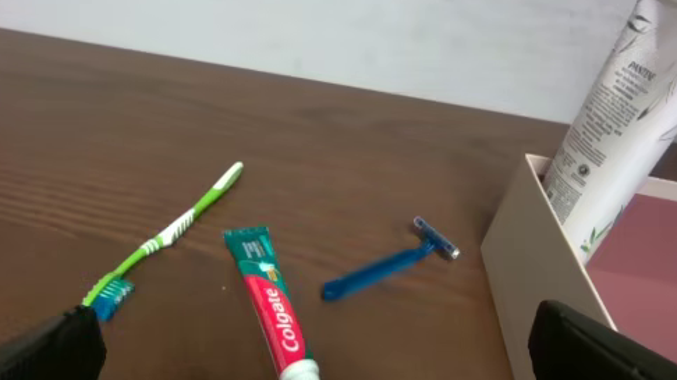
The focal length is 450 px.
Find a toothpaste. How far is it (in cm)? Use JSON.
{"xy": [248, 241], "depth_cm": 32.4}
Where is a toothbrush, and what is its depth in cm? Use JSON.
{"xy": [112, 290], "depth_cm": 27.7}
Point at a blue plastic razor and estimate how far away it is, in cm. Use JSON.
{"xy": [378, 270], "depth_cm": 32.6}
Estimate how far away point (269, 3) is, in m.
0.559
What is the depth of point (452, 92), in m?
0.599
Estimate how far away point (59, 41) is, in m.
0.605
